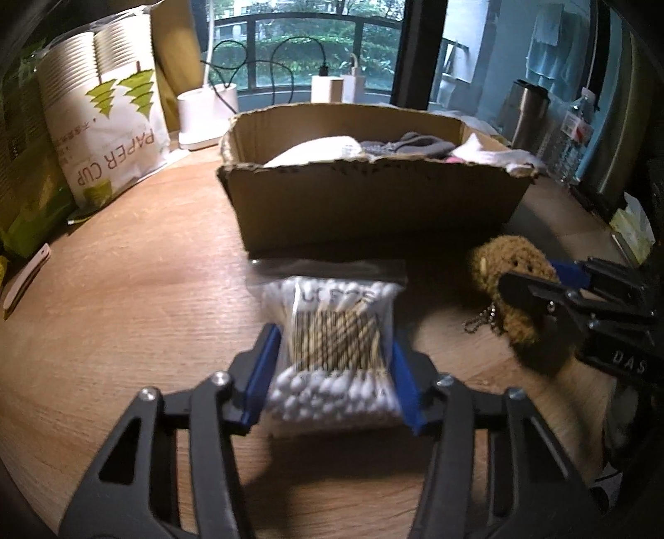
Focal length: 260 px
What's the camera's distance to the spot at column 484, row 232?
20.4 centimetres.
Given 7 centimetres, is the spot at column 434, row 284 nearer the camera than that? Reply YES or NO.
NO.
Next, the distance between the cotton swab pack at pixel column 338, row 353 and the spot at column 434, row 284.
9.7 centimetres.
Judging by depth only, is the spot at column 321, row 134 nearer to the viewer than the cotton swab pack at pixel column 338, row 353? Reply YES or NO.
NO.
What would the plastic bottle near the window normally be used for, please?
Holding drinking water
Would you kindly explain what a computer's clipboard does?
It temporarily holds copied or cut data so that it can be pasted elsewhere.
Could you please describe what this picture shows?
Black gripper jaws with blue pads are around a clear bag of cotton swabs on a wooden table, with an open cardboard box behind it and a second gripper near a fuzzy brown toy on the right.
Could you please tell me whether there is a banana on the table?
No, there isn't.
